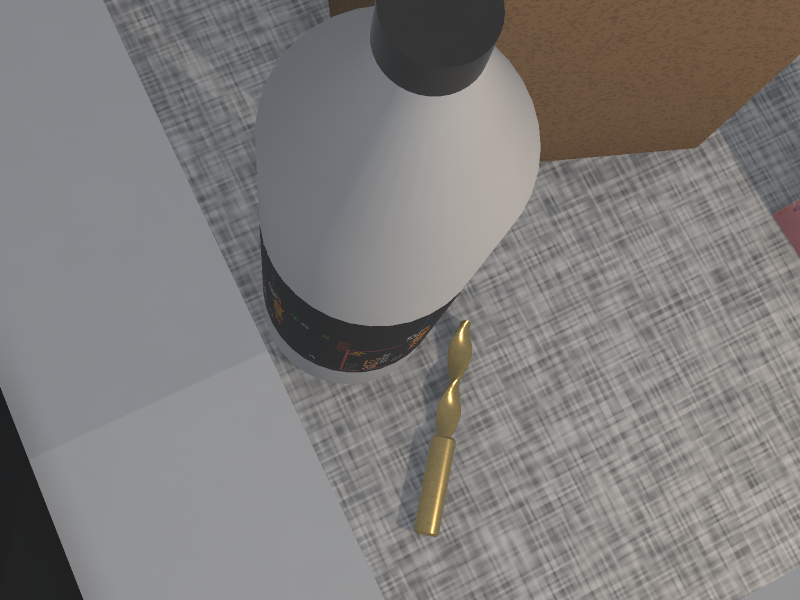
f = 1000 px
### Now determine: the bottle at (386,178) or the spot at pixel (34,89), which is farther from the camera? Format: JSON
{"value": "spot at pixel (34,89)"}

### Estimate the camera's range to the spot at pixel (90,449). (in feet) A rough figure will do. Format: JSON
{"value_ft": 4}

### What's the depth of the spot at pixel (201,489) in this frame? (in feet) A rough figure will do. Format: JSON
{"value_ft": 4}

### what's the real distance the bottle at (386,178) to the spot at pixel (90,449)
(in feet) A rough figure will do. Format: JSON
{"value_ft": 3}

### I want to know how far the spot at pixel (54,435) is from the camera. (in feet) A rough figure will do. Format: JSON
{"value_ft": 4}

### Camera distance of the spot at pixel (51,15)? (in feet) A rough figure will do. Format: JSON
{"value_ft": 4}

### Distance from the spot at pixel (34,89) to the spot at pixel (698,84)? (in feet) A rough figure will do. Format: JSON
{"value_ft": 3}

